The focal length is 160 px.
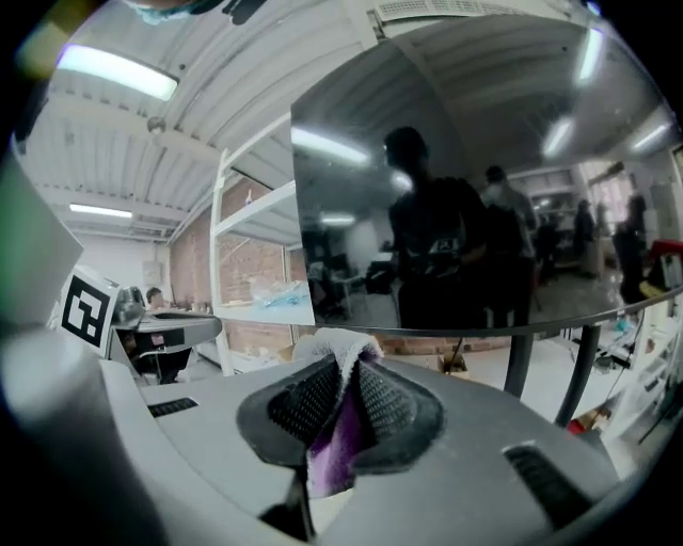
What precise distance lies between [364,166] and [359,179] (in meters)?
0.028

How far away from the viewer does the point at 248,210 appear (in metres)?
0.597

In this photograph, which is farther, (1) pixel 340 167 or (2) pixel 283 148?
(2) pixel 283 148

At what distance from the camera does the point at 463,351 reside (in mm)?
855

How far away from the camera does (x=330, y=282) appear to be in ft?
1.171

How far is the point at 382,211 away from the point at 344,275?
0.148 meters

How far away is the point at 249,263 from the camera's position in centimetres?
161.0

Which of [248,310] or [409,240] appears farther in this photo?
[248,310]

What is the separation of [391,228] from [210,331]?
12.73 inches

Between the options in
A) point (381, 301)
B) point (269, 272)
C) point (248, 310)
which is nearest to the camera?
point (381, 301)

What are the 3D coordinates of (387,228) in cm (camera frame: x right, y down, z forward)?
(7.4, -8.2, 27.0)

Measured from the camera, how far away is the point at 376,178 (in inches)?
10.56

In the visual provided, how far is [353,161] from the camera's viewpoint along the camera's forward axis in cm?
28.8

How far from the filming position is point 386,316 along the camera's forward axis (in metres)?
0.289

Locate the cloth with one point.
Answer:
(334, 432)

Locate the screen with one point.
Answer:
[480, 193]

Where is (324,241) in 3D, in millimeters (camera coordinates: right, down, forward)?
(-47, -76, 354)

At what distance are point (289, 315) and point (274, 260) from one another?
1.113 meters

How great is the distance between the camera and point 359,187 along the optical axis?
289 millimetres
